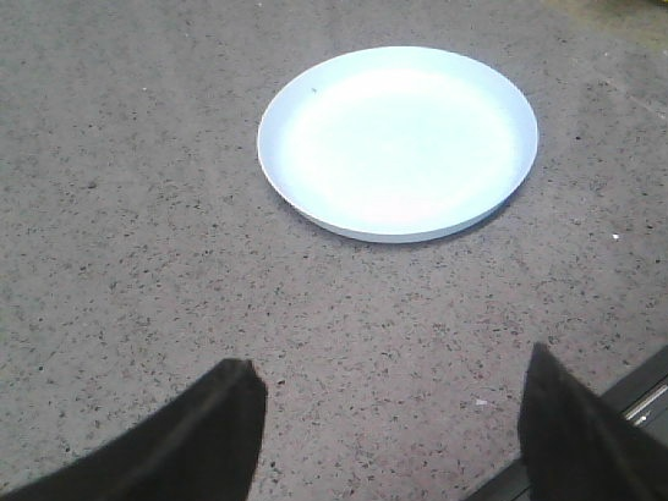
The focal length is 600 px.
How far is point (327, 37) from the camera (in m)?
0.496
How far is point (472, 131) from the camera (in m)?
0.413
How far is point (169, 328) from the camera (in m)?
0.330
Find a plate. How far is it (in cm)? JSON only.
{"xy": [389, 143], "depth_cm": 41.0}
